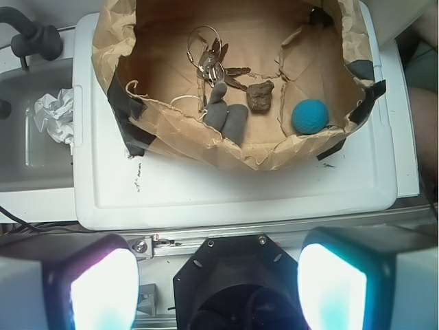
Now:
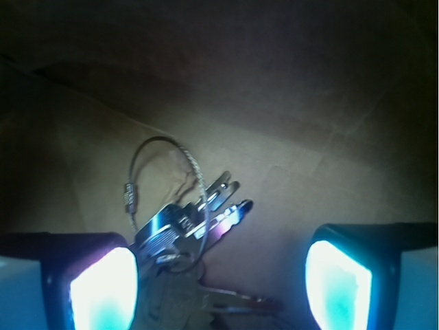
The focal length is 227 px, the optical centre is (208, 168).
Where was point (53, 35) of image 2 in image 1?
[151, 10]
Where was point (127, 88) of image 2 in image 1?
[172, 24]
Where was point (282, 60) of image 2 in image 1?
out of view
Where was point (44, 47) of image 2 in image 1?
[146, 16]
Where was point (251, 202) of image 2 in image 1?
[228, 43]
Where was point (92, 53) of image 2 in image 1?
[159, 15]
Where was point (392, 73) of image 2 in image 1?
out of view
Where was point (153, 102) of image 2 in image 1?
[183, 26]
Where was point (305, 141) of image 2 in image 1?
[236, 18]
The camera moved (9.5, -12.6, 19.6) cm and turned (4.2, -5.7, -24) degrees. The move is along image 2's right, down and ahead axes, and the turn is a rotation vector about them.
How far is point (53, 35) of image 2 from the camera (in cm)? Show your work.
Same point in image 1: (151, 10)
Lens distortion: too large to triangulate
Depth ~ 8.0 cm
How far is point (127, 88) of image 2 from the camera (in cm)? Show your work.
Same point in image 1: (172, 24)
Lens distortion: small
Corrected for the turn = (172, 24) rotated by (-4.2, 5.7, 24) degrees = (251, 48)
Shift in x = 251 - 127 = 124 px
Pixels from centre = 251 - 208 = 43 px
Depth = (focal length * move right - pixels from centre * move ahead) / shift = (227 * 9.5 - 43 * 19.6) / 124 = (2156.5 - 842.8) / 124 = 1313.7 / 124 = 10.6 cm
